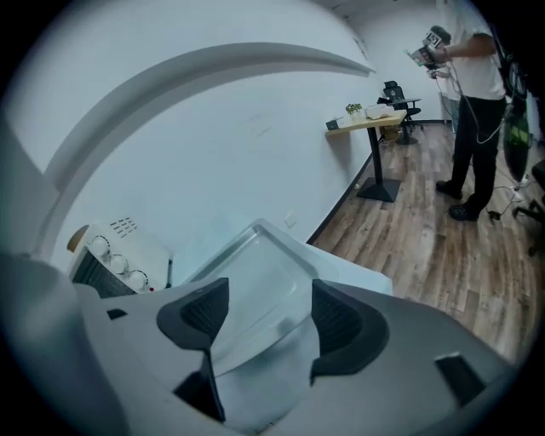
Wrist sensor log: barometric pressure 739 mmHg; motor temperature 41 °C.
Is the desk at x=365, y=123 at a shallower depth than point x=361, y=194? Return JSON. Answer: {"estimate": true}
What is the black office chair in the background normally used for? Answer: Sitting on
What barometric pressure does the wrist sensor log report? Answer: The reported barometric pressure is 739 mmHg.
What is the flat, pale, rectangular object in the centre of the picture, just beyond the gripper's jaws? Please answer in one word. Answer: Tray
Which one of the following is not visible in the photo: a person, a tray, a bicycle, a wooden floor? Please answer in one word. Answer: Bicycle
